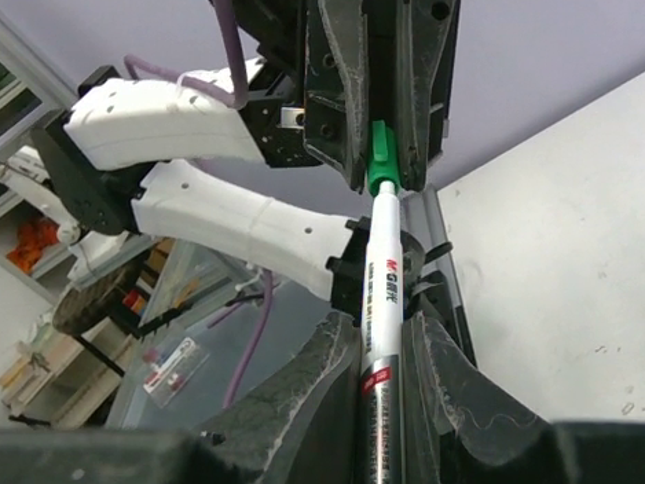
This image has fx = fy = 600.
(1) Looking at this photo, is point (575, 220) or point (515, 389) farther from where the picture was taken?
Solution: Point (575, 220).
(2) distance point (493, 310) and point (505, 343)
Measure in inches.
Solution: 2.0 inches.
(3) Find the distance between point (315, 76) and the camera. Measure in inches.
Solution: 10.4 inches.
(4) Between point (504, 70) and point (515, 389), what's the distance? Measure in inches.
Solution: 16.3 inches.
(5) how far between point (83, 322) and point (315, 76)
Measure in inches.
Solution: 71.3 inches.
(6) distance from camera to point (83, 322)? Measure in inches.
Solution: 74.7 inches.
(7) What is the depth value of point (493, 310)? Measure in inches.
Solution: 23.0 inches.
